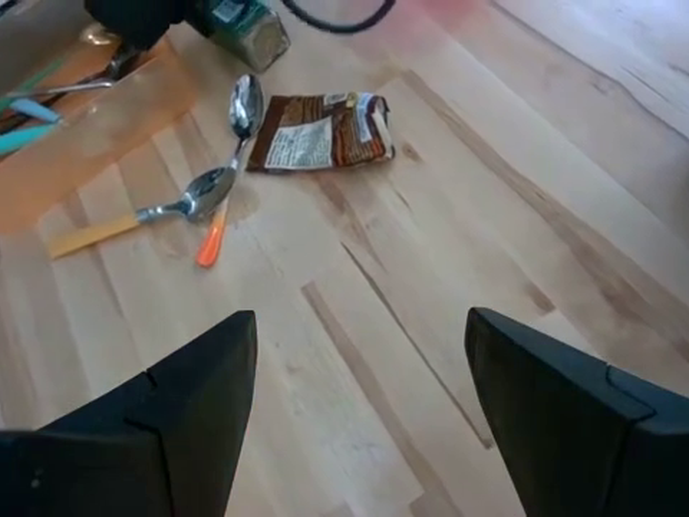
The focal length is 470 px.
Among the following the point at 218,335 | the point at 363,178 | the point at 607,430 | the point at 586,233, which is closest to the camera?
the point at 607,430

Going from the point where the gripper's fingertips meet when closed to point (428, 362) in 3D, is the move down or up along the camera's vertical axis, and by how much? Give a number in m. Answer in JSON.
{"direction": "down", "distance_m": 0.049}

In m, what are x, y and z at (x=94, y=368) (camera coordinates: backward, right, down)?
(-0.357, -0.195, 0.085)

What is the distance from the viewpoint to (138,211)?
39.2 cm

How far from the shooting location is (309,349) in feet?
1.07

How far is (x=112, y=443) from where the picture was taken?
48mm

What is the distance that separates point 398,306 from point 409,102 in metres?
0.17

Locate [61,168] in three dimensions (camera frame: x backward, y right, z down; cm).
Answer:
(-40.3, -25.1, -7.9)

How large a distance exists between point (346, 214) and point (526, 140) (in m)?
0.14

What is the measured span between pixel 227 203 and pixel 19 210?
0.658 ft

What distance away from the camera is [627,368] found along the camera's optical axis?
0.914 ft

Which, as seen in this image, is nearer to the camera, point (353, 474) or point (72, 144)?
point (353, 474)

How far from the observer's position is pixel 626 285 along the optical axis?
0.968 ft

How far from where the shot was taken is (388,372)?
1.010 feet

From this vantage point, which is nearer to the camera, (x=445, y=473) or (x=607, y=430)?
(x=607, y=430)

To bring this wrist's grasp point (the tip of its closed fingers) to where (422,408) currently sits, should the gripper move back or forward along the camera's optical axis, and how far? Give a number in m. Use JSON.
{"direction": "forward", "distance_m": 0.186}

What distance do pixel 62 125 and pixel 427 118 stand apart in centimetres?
29.7

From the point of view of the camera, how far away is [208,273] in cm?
36.4

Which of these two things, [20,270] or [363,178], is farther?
[20,270]

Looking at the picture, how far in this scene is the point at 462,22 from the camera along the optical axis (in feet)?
1.31

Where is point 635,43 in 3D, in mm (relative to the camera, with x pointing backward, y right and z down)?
(-355, 218, -161)

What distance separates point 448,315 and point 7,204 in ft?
1.27

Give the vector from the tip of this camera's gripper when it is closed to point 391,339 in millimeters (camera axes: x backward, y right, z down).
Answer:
(-206, 24, 36)

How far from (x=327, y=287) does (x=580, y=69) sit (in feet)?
0.82

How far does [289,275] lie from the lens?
0.35 m

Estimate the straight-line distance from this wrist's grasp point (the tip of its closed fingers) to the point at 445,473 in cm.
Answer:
20.9

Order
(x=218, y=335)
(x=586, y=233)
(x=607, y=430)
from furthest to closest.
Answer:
(x=586, y=233), (x=218, y=335), (x=607, y=430)
